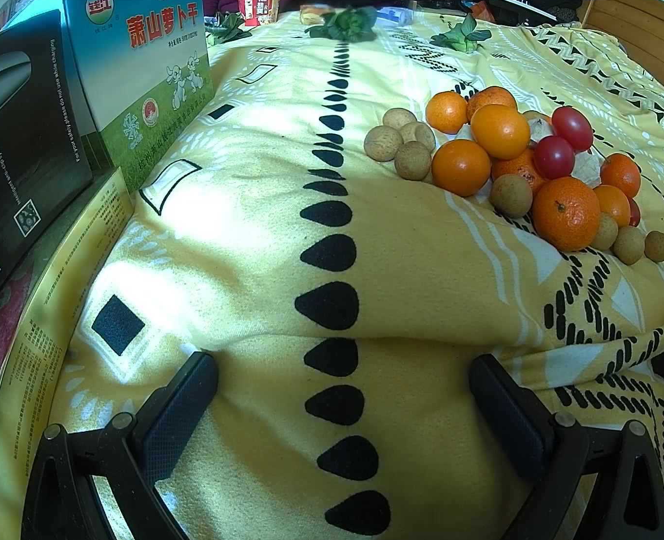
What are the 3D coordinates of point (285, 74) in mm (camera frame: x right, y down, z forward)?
(-45, -181, 234)

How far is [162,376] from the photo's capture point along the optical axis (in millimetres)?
83

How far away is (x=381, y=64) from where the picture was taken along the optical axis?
0.269 m

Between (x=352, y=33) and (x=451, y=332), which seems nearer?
(x=451, y=332)

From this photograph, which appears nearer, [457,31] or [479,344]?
[479,344]

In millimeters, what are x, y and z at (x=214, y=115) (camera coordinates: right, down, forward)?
(-93, -121, 200)

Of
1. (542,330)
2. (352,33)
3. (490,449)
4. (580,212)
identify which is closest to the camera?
(490,449)

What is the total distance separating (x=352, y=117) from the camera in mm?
198

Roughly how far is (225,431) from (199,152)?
15.4 cm

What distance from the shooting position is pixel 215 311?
0.298ft

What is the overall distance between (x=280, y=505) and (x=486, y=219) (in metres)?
0.144

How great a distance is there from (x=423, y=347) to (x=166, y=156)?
19.5 centimetres

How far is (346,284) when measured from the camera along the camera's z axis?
0.293 ft

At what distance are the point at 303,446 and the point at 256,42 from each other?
600 millimetres

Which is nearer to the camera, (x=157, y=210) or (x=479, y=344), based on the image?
(x=479, y=344)

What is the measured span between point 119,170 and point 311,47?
0.332m

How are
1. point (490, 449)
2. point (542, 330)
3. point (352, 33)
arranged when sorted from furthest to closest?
point (352, 33) → point (542, 330) → point (490, 449)

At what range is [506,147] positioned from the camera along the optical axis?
0.138 meters

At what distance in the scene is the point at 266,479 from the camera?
0.216 ft

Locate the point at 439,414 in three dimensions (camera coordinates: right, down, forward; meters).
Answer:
(0.031, 0.042, 0.076)

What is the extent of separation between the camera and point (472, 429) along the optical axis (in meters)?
0.073

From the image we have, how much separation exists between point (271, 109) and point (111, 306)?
17.0 centimetres

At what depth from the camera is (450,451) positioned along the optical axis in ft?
0.226
